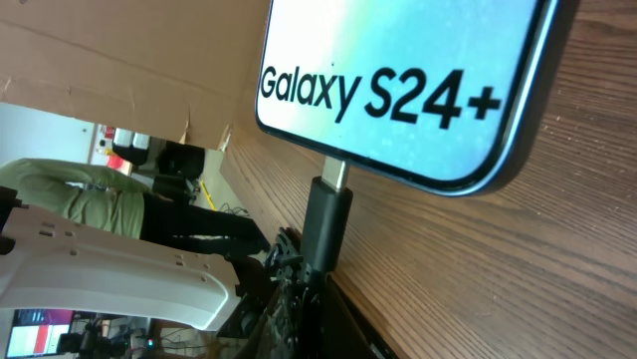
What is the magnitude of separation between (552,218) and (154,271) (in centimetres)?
33.7

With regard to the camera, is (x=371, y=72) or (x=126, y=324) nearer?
(x=371, y=72)

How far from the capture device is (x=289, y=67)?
9.4cm

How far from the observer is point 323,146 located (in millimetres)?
82

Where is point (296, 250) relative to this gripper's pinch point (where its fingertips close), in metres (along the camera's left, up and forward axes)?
(0.030, -0.077, 0.405)

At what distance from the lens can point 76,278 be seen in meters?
0.242

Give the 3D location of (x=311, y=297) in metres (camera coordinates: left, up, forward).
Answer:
(0.001, -0.030, 0.081)

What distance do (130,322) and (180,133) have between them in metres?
1.282

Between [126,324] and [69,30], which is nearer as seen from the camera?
[69,30]

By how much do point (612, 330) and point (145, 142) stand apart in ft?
4.260

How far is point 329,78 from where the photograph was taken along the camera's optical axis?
0.080 metres

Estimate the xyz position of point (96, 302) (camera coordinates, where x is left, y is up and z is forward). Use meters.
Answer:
(0.177, -0.100, 0.258)

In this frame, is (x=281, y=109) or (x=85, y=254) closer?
(x=281, y=109)

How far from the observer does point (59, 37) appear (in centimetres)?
60.5

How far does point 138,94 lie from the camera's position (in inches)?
27.94

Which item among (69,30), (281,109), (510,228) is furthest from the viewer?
(69,30)

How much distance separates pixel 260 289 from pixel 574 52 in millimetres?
365

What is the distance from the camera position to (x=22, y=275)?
0.220 m

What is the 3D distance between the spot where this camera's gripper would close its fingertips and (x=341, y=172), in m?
0.038

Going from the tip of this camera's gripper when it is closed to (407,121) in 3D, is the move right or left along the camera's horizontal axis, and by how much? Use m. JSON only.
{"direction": "right", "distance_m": 0.018}

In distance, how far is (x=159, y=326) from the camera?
158.2cm

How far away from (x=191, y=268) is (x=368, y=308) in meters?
0.216

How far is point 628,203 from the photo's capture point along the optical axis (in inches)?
8.88

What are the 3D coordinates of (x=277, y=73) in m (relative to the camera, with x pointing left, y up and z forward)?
(0.012, 0.032, 0.099)

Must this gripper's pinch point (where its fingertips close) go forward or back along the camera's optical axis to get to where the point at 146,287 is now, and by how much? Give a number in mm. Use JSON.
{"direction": "forward", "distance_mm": 182}

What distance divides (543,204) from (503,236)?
1.69 inches

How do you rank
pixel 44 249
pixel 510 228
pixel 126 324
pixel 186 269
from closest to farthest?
pixel 44 249
pixel 510 228
pixel 186 269
pixel 126 324
